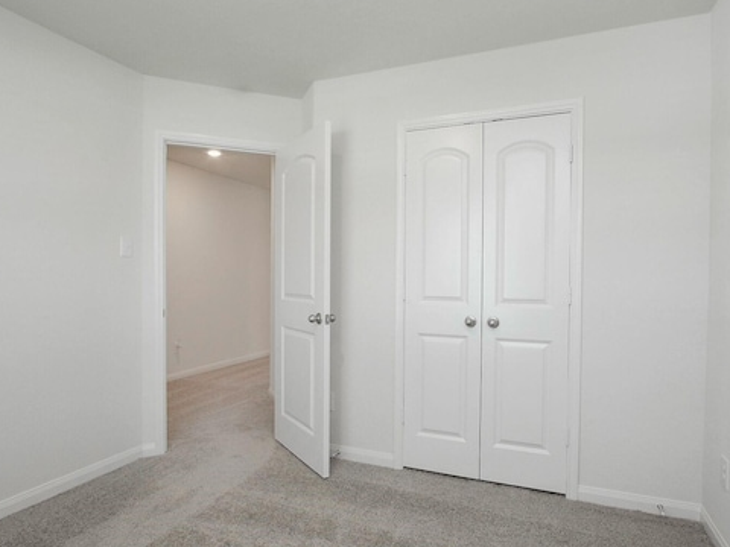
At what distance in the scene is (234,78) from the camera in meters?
2.82

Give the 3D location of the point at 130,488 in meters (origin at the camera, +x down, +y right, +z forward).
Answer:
(1.15, -1.26, 2.36)

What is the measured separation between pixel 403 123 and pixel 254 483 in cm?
220

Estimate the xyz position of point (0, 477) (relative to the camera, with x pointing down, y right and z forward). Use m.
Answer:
(0.97, -1.73, 2.10)

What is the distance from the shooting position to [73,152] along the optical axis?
2426 millimetres

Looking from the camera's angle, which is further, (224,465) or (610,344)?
(224,465)

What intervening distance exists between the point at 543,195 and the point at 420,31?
105 centimetres

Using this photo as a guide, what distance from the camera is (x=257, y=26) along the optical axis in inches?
88.3

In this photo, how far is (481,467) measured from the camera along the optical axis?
245 cm

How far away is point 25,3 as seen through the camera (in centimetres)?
208

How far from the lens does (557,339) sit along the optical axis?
2.30 m

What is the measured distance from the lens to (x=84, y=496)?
2.29m

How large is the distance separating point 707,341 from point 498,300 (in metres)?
0.95

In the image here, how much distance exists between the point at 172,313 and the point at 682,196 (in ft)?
15.1

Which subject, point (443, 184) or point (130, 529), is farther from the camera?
point (443, 184)

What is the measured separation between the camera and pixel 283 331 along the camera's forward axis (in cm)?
295

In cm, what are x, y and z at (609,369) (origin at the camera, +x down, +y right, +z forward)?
(48, 122, 220)

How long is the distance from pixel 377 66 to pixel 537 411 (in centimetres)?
216

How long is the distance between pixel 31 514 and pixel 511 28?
3343 mm

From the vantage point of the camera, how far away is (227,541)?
1872mm
